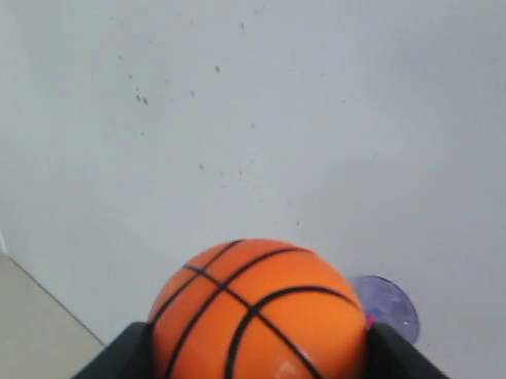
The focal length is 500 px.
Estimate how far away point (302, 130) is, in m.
0.263
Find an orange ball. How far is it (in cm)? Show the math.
Position in the image: (259, 325)
Edge pixels: (154, 364), (364, 364)
Size in the image = 364 − 154 = 210 px
Actual size ≈ 4.6 cm
Distance from the camera = focal length × actual size / size in the image = 500 × 4.6 / 210 = 11.0 cm
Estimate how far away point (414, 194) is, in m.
0.228
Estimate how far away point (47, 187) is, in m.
0.551
